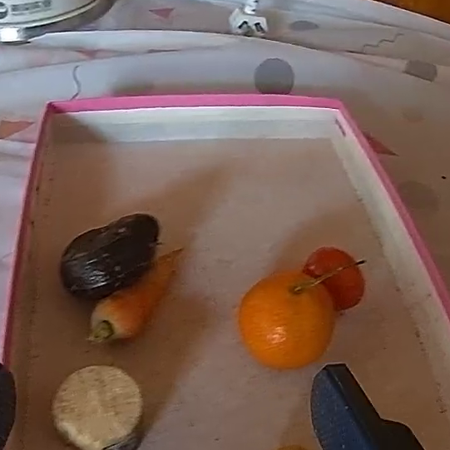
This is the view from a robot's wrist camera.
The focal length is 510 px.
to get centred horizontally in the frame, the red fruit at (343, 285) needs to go left.
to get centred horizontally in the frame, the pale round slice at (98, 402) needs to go right.
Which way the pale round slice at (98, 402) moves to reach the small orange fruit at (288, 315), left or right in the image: right.
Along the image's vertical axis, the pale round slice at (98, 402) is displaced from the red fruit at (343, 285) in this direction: down.
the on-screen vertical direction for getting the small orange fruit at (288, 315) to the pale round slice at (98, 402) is down
